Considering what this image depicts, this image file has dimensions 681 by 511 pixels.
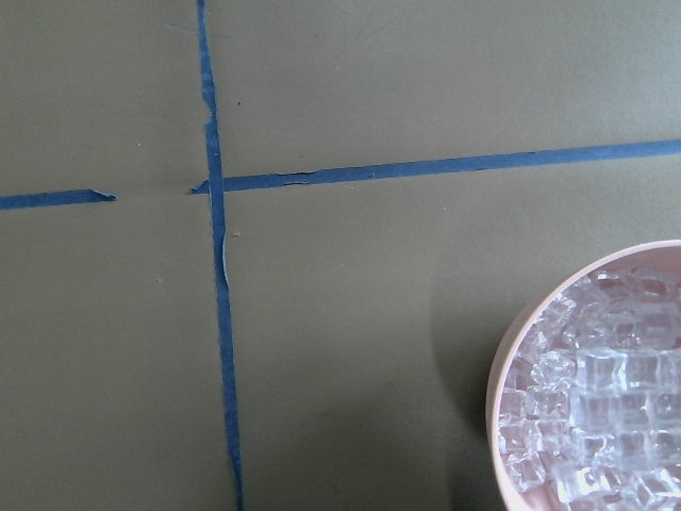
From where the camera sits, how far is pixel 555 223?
1.170ft

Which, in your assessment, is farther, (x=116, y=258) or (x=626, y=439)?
(x=116, y=258)

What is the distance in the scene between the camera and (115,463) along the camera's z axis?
0.362 metres

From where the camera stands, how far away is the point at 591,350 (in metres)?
0.306

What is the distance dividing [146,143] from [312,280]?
0.517 feet

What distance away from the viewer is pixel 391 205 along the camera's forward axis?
358mm

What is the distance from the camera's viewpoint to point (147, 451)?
0.362 meters

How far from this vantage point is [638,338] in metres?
0.306

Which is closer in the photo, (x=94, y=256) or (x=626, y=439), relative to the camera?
(x=626, y=439)

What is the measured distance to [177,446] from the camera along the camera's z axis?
1.186ft

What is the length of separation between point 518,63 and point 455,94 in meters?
0.050

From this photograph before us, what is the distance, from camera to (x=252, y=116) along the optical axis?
35.9 cm

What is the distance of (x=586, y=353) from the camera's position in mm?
306

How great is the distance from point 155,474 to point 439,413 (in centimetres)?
21.3

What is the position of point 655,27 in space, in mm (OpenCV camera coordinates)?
(228, -164, 354)

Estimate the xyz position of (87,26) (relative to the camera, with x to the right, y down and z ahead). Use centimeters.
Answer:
(-18.6, -16.7, 36.0)

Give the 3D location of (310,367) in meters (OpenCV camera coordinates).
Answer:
(-0.023, 0.083, 0.360)

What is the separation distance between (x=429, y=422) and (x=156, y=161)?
10.84 inches

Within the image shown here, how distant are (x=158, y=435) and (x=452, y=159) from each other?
296 millimetres

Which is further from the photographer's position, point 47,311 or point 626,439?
point 47,311

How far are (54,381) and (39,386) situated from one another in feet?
0.039
